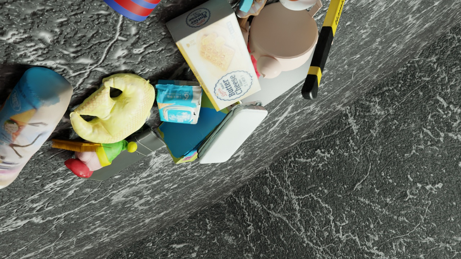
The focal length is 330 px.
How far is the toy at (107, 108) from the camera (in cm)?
63.4
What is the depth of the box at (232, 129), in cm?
77.1
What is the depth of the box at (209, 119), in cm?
83.2
